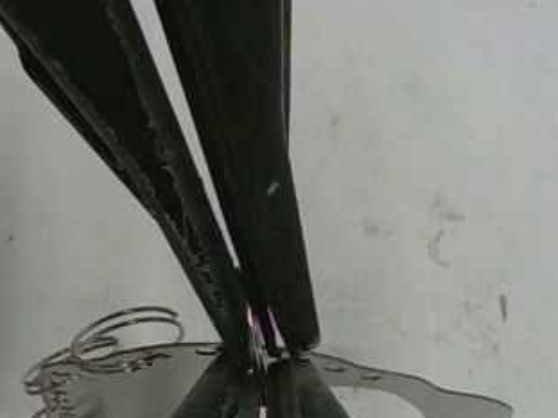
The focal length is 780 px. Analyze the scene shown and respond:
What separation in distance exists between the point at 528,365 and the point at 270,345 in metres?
0.248

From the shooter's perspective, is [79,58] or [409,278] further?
[409,278]

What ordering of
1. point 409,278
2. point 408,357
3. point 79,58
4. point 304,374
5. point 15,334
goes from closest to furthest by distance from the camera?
point 79,58 < point 304,374 < point 15,334 < point 408,357 < point 409,278

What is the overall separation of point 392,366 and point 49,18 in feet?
0.865

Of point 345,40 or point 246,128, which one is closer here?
point 246,128

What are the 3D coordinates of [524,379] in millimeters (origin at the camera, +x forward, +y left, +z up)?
(342, -110, -76)

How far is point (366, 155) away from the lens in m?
0.393

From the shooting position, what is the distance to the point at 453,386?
13.20 inches

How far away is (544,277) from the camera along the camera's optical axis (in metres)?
0.372

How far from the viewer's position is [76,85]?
0.341 feet

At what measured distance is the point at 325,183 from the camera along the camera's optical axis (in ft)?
1.245

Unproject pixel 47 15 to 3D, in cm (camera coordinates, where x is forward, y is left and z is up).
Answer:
(10.0, 2.9, 2.4)

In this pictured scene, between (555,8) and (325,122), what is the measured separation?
176mm

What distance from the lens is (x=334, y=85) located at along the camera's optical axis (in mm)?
414

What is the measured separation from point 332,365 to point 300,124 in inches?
5.15

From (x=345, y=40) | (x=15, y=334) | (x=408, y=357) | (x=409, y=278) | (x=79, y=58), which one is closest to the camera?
(x=79, y=58)

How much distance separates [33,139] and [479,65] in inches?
9.48

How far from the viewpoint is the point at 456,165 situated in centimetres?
39.8

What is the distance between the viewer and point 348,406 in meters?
0.321

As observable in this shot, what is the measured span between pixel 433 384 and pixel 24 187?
0.200 meters

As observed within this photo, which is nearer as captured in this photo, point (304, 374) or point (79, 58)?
point (79, 58)

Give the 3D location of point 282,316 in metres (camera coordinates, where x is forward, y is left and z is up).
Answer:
(0.124, -0.001, -0.017)

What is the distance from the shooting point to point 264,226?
11.7 centimetres
